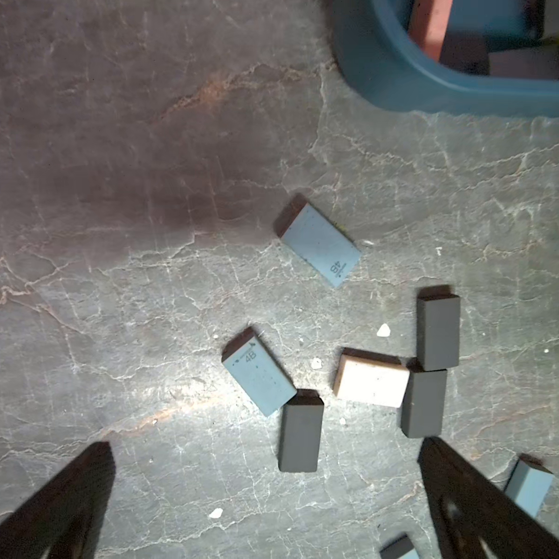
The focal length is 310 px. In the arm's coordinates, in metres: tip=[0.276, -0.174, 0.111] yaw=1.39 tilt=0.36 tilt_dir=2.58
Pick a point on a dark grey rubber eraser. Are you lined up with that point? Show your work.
Dark grey rubber eraser: at (304, 408)
Spot straight below the gripper: (244, 346)
Offset right in the image ≈ 0.038 m
Offset up in the image ≈ -0.040 m
Image right, in the arm's axes = (cos(yaw), sin(yaw)) = (cos(1.39), sin(1.39)) = (0.180, 0.984)
Image up, in the arm's axes = (-sin(yaw), cos(yaw)) = (-0.984, 0.180)
Move = offset right × image right + offset up × image up = 0.038 × (0.180, 0.984) + (-0.040) × (-0.984, 0.180) = (0.046, 0.030) m
Goal = tip + move = (0.276, -0.174) + (0.046, 0.030) = (0.322, -0.144) m
Distance to move = √(0.046² + 0.030²) = 0.055 m
Lined up (within 0.02 m)? 0.055 ≥ 0.02, so no
